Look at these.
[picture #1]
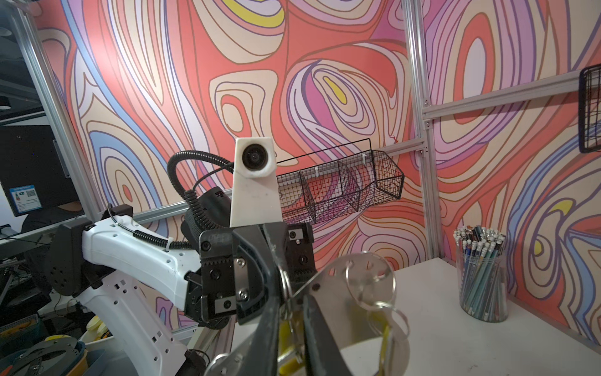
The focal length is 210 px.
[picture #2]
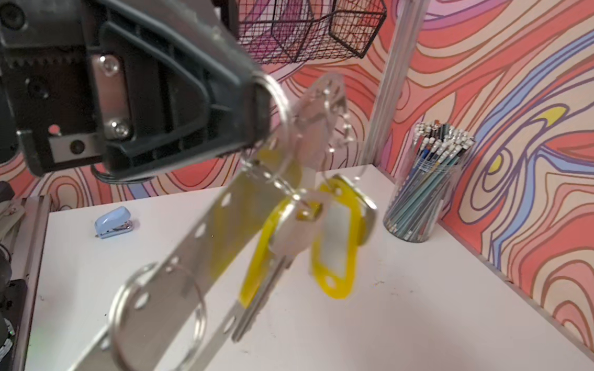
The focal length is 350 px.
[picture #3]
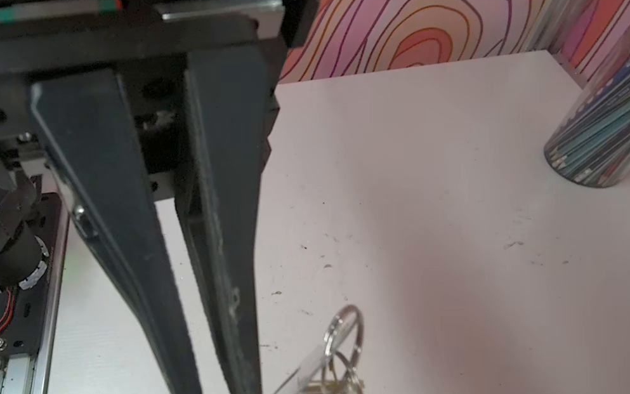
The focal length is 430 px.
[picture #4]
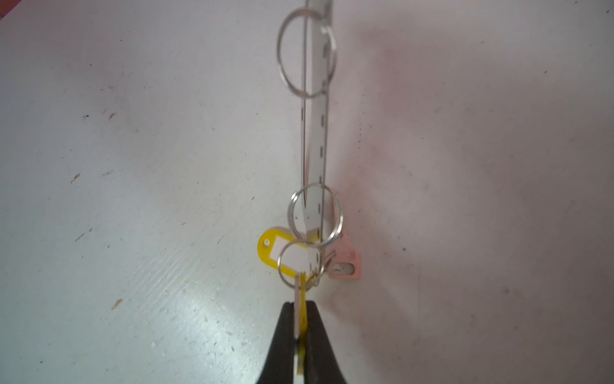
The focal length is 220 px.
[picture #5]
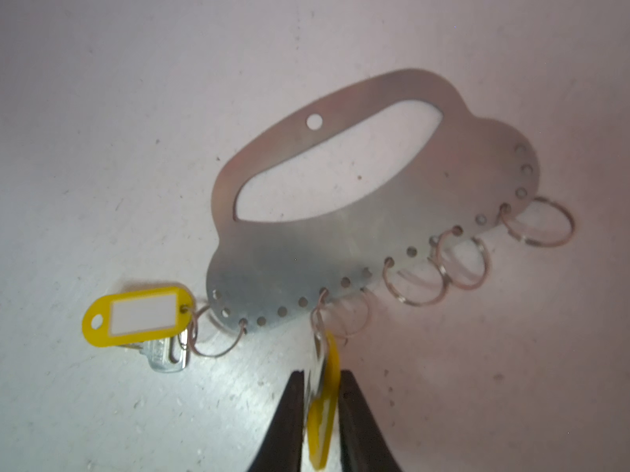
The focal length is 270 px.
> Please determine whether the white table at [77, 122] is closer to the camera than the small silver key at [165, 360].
No.
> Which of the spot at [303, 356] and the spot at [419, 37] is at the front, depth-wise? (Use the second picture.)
The spot at [303, 356].
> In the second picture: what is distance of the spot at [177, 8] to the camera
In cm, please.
10.9 cm.
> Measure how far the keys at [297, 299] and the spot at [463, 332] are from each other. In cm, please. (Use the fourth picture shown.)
10.0 cm.
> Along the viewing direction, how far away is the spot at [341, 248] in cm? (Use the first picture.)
72.6 cm.
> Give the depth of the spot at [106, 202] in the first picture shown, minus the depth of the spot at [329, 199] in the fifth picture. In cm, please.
50.2 cm.
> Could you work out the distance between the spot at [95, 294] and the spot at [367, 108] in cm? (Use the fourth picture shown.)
24.9 cm.
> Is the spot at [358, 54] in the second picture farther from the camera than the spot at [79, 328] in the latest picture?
Yes.
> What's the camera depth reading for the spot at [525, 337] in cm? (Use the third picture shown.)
45.3 cm.
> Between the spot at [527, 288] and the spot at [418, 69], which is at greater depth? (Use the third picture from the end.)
The spot at [418, 69].
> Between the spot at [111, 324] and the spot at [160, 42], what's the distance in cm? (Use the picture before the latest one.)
25.1 cm.
